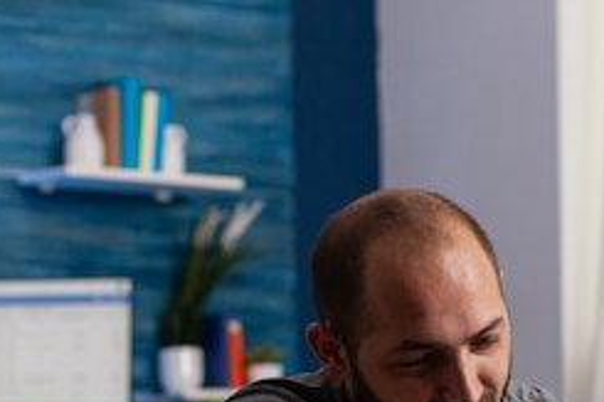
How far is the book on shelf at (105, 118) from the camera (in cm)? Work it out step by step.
Opposite edges: (104, 82), (107, 166)
Real size: about 21.3 cm
Size in pixels = sqrt((107 - 104)^2 + (166 - 82)^2) = 84 px
Focal length: about 2170 px
Depth = focal length * real size / size in pixels = 2170 * 21.3 / 84 = 550.2 cm
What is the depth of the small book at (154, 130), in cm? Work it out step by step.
Opposite edges: (155, 88), (149, 172)
Real size: about 21.2 cm
Size in pixels = sqrt((155 - 149)^2 + (172 - 88)^2) = 84 px
Depth = focal length * real size / size in pixels = 2170 * 21.2 / 84 = 547.7 cm
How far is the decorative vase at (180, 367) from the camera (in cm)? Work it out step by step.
Opposite edges: (180, 344), (180, 397)
Real size: about 13.4 cm
Size in pixels = 397 - 344 = 53 px
Depth = focal length * real size / size in pixels = 2170 * 13.4 / 53 = 548.6 cm
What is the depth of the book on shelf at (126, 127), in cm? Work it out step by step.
Opposite edges: (121, 76), (136, 168)
Real size: about 23.3 cm
Size in pixels = sqrt((136 - 121)^2 + (168 - 76)^2) = 93 px
Depth = focal length * real size / size in pixels = 2170 * 23.3 / 93 = 543.7 cm
